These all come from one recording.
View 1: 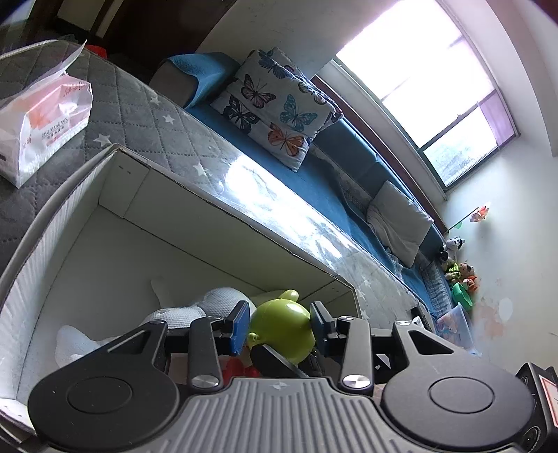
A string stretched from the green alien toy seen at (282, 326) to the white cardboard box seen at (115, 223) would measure 16.4 cm.
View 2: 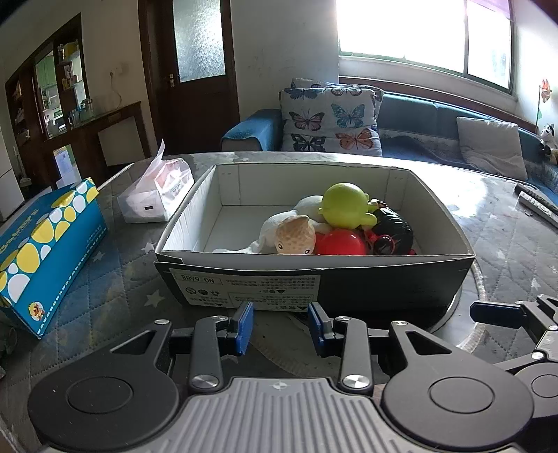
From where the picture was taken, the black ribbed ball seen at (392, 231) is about 24.7 cm away.
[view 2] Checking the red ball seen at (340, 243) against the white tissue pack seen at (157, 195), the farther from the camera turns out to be the white tissue pack.
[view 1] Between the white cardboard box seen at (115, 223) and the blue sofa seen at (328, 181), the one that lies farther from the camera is the blue sofa.
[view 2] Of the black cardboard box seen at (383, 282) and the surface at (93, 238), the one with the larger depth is the surface at (93, 238).
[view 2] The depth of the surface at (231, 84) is 170.8 cm.
